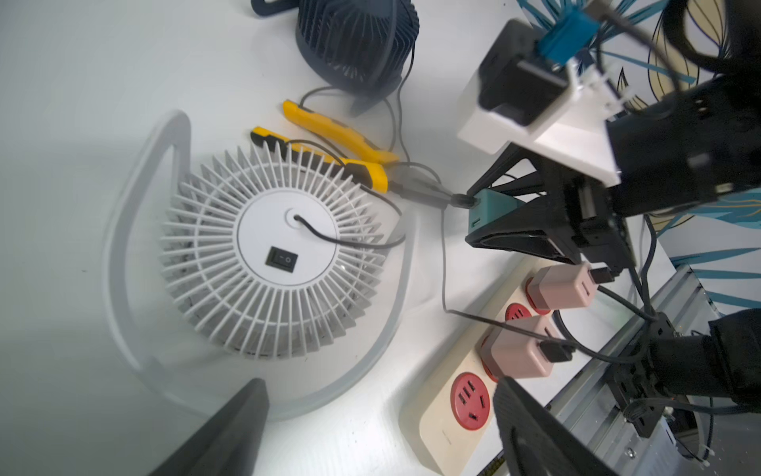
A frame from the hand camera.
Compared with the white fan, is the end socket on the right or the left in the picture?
right
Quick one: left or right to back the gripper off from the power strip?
left
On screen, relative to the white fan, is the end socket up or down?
down
